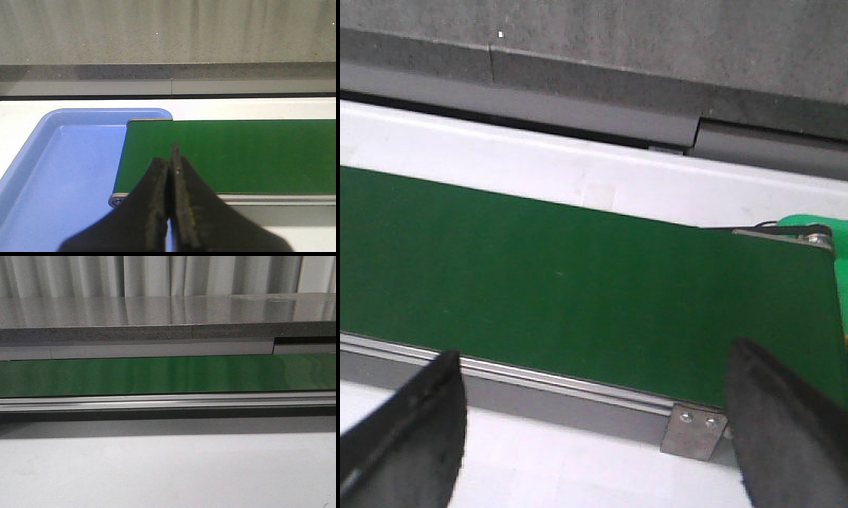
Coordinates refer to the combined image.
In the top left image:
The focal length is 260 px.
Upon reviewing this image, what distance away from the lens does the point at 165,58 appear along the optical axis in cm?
59.0

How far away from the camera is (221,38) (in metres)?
0.689

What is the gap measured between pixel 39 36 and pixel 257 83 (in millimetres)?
584

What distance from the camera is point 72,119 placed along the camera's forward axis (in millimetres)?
539

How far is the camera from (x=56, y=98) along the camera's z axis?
0.632 meters

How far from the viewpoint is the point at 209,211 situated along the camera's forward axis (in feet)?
0.236

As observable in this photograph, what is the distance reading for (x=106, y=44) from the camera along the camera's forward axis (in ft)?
2.159

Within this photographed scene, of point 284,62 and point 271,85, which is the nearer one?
point 284,62

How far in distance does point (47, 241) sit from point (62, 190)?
8.3 cm

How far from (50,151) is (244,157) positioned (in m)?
0.350

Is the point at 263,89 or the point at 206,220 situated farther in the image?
the point at 263,89

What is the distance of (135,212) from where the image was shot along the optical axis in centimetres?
7.3

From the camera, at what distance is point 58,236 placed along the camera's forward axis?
34.9cm

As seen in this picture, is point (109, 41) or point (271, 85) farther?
point (109, 41)

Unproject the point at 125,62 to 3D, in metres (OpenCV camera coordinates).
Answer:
(-0.096, -0.114, 0.574)

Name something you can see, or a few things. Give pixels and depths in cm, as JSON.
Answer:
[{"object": "blue tray", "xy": [48, 173], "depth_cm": 44.1}, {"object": "belt", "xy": [236, 152], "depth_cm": 38.1}]

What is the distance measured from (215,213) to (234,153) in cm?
32.1

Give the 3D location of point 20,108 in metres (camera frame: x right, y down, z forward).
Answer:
(-0.341, -0.014, 0.601)
